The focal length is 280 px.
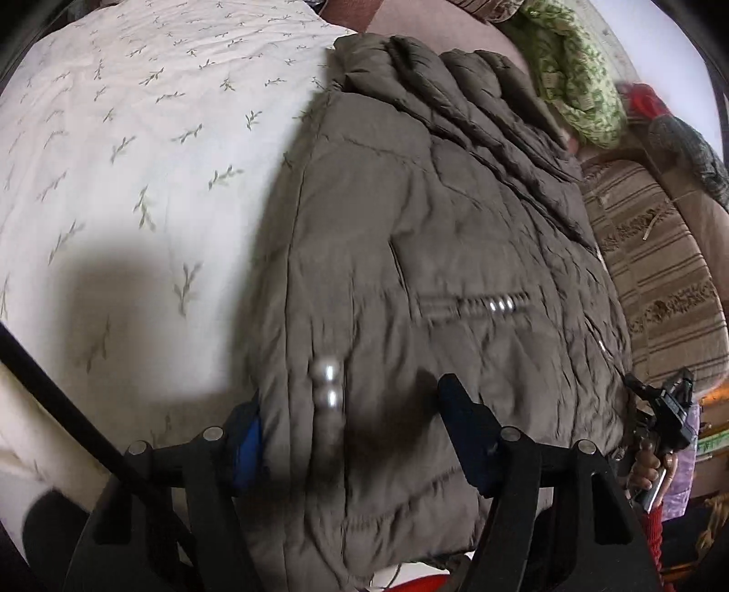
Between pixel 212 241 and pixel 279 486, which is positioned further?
pixel 212 241

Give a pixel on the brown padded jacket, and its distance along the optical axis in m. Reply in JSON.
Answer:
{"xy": [438, 237], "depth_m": 0.159}

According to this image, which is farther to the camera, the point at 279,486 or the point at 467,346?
the point at 467,346

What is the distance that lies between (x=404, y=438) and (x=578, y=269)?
347 mm

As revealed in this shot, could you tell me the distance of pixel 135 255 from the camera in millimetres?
99

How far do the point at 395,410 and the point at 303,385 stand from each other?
41mm

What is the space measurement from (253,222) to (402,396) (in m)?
0.117

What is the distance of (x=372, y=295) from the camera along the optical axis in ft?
0.418

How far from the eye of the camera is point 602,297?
31.4 centimetres

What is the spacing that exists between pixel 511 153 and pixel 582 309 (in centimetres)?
19.5

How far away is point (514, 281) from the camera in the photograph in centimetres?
18.1

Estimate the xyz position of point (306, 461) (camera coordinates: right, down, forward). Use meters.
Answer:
(-0.021, 0.059, 0.091)

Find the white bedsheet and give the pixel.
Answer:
(137, 137)

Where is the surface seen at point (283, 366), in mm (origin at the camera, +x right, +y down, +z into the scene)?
(-29, 23, 98)

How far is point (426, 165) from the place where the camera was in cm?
18.9

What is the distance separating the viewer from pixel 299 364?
0.101 metres

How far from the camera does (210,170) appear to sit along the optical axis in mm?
135

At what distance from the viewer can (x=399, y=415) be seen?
111mm

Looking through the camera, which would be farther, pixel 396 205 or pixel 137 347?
pixel 396 205
